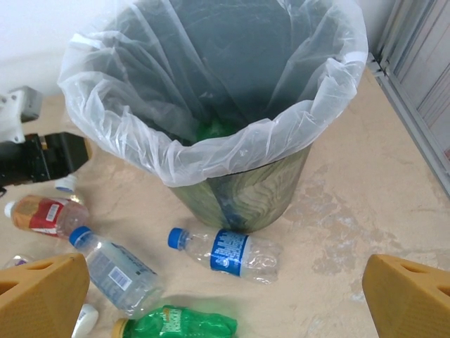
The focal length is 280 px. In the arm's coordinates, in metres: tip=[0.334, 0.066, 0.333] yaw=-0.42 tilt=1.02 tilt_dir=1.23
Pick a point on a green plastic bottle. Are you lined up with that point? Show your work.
Green plastic bottle: pixel (169, 322)
Going straight down, the gripper lands at: (258, 317)
Gap right in the image ≈ -0.111 m
Gap up in the image ≈ -0.006 m
Image right, in the arm's axes = (cos(yaw), sin(yaw)) = (cos(-0.42), sin(-0.42)) = (0.913, -0.408)
Image up, in the arm's axes = (-sin(yaw), cos(yaw)) = (0.408, 0.913)
Move = gap right × image right + gap up × image up = -0.111 × (0.913, -0.408) + (-0.006) × (0.408, 0.913) = (-0.104, 0.040) m
Target = tip + move = (0.334, 0.066) + (-0.104, 0.040) = (0.230, 0.106) m
Distance to move = √((-0.104)² + 0.040²) = 0.111 m
Lined up (within 0.02 m)? 0.111 ≥ 0.02, so no
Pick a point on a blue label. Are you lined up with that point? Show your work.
Blue label: pixel (228, 246)
Going straight down, the gripper lands at: (258, 317)
Gap right in the image ≈ -0.031 m
Gap up in the image ≈ 0.078 m
Image right, in the arm's axes = (cos(yaw), sin(yaw)) = (cos(-0.42), sin(-0.42)) = (0.913, -0.408)
Image up, in the arm's axes = (-sin(yaw), cos(yaw)) = (0.408, 0.913)
Move = gap right × image right + gap up × image up = -0.031 × (0.913, -0.408) + 0.078 × (0.408, 0.913) = (0.004, 0.084) m
Target = tip + move = (0.334, 0.066) + (0.004, 0.084) = (0.338, 0.150) m
Distance to move = √(0.004² + 0.084²) = 0.084 m
Lined up (within 0.02 m)? 0.084 ≥ 0.02, so no
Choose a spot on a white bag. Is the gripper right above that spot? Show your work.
White bag: pixel (157, 68)
Going straight down, the gripper lands at: (258, 317)
Gap right in the image ≈ -0.098 m
Gap up in the image ≈ 0.256 m
Image right, in the arm's axes = (cos(yaw), sin(yaw)) = (cos(-0.42), sin(-0.42)) = (0.913, -0.408)
Image up, in the arm's axes = (-sin(yaw), cos(yaw)) = (0.408, 0.913)
Move = gap right × image right + gap up × image up = -0.098 × (0.913, -0.408) + 0.256 × (0.408, 0.913) = (0.015, 0.274) m
Target = tip + move = (0.334, 0.066) + (0.015, 0.274) = (0.349, 0.340) m
Distance to move = √(0.015² + 0.274²) = 0.274 m
Lined up (within 0.02 m)? 0.274 ≥ 0.02, so no
